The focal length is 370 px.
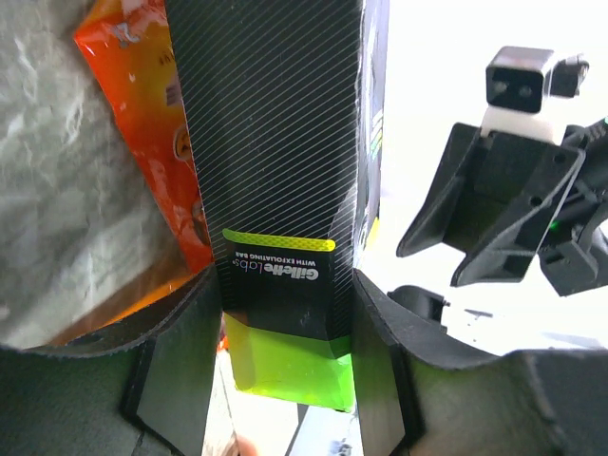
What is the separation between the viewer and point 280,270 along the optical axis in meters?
0.127

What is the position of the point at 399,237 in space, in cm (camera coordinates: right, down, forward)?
(20.9, 1.4, 80.3)

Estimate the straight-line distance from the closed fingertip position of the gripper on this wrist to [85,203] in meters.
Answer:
0.090

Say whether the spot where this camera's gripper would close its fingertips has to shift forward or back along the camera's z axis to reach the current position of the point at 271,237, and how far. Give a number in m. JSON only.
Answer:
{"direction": "back", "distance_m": 0.027}

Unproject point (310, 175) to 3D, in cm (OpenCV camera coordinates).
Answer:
(0.2, -1.6, 11.0)

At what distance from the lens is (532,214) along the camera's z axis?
0.249 m

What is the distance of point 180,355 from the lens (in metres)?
0.077

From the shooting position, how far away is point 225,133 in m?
0.110

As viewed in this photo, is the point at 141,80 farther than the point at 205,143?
Yes

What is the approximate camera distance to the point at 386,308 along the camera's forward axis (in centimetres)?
10.0

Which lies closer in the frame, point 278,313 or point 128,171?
point 278,313

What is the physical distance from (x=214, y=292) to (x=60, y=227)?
0.262 feet

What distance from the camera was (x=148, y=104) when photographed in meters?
0.154

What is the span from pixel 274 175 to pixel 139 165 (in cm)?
9.6

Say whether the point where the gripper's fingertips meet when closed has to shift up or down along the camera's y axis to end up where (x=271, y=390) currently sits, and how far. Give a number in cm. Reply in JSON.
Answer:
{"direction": "down", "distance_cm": 4.8}

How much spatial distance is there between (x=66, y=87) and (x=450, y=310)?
50.3 cm

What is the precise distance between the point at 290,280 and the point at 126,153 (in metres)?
0.102

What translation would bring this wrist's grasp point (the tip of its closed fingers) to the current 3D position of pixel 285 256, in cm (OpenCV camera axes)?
(0.0, -0.9, -2.5)

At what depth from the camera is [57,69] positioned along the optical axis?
13.5 centimetres

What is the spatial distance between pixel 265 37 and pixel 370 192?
6.8 cm

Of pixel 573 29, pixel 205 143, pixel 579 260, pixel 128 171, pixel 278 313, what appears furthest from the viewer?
pixel 573 29

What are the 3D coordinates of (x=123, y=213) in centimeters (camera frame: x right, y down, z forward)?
(-8.4, -0.8, 17.3)

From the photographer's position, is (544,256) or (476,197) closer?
(476,197)

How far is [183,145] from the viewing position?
173 millimetres

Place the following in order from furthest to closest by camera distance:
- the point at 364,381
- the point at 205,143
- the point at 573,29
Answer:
the point at 573,29
the point at 205,143
the point at 364,381

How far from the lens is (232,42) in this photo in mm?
97

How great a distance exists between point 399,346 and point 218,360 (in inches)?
2.32
